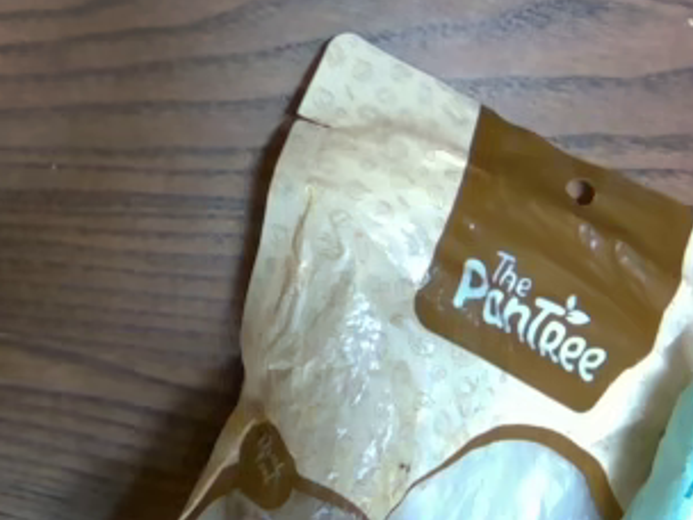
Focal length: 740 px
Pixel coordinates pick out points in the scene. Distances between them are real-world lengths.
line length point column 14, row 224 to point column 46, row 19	55 mm.
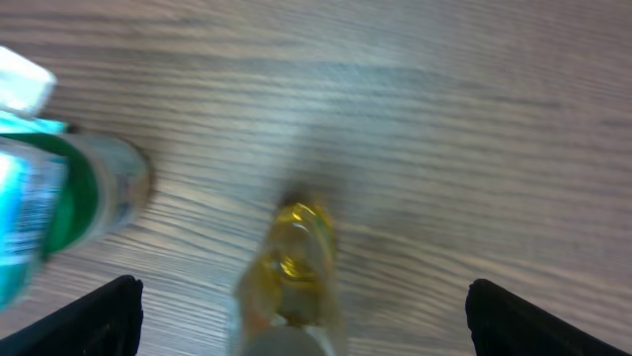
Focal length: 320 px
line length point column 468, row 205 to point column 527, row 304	173 mm.
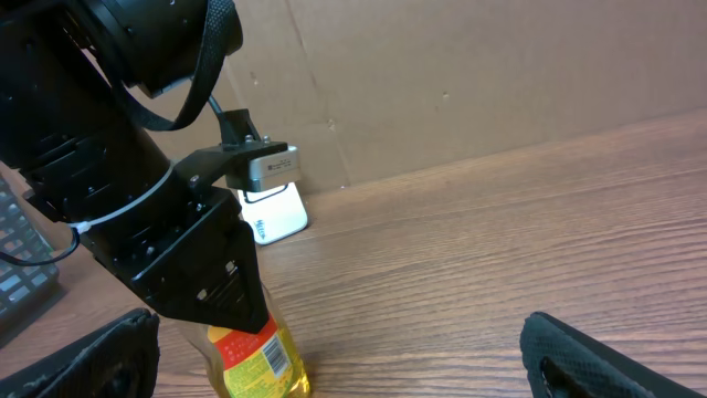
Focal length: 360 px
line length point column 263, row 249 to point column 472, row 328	338 mm.
